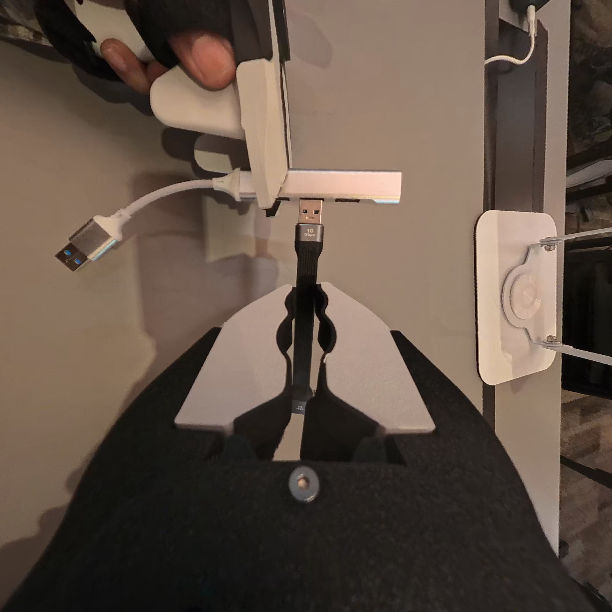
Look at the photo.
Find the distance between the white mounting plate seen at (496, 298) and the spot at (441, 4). 13.5 inches
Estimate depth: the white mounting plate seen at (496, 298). 13.2 inches
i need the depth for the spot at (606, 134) 65.3 inches
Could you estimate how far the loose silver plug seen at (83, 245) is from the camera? 5.3 inches
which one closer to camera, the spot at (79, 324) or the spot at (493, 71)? the spot at (79, 324)
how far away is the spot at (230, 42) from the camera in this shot 4.2 inches
